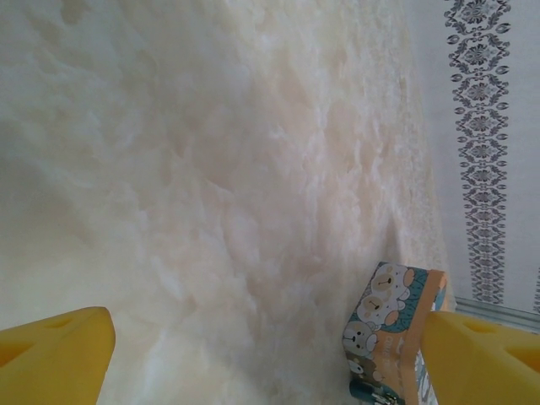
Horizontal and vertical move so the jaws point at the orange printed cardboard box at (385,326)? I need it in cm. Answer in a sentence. The offset is 11.9 centimetres right and 18.3 centimetres down.
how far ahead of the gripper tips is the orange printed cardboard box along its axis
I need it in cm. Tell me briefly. Looks like 17.6 centimetres.
